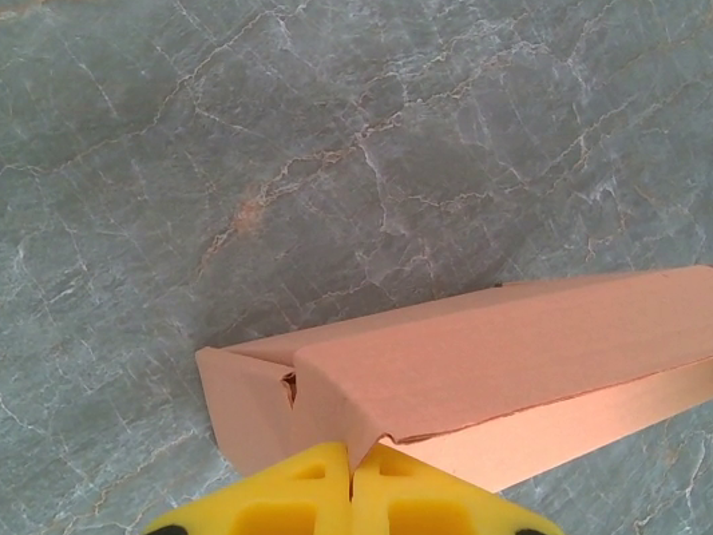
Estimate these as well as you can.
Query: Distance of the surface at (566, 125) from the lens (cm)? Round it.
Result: It's 29 centimetres away.
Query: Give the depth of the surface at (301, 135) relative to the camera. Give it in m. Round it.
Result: 0.22 metres from the camera.
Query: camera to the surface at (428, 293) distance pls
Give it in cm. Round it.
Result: It's about 25 centimetres away.
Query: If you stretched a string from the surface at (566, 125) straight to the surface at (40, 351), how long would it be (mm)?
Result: Estimated: 275 millimetres.
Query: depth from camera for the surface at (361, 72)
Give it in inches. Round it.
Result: Close to 9 inches.
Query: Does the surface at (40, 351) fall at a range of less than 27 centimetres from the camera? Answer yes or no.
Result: yes
